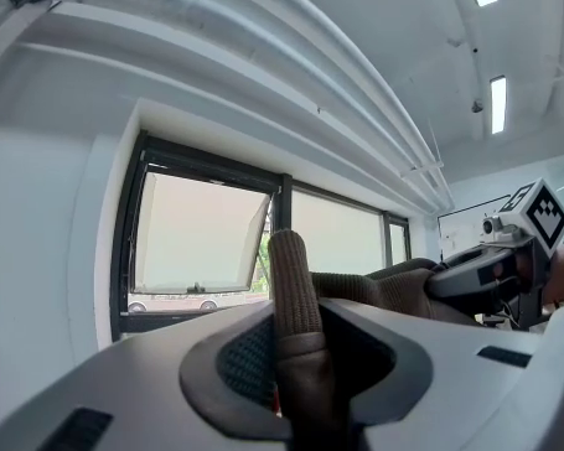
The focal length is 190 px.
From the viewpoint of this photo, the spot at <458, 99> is 70 inches away.
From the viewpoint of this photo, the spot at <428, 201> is 102 inches away.
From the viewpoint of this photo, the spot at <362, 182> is 59 inches away.
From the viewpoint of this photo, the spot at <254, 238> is 56 inches away.
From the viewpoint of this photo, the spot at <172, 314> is 34 inches away.
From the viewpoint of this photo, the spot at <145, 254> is 41 inches away.
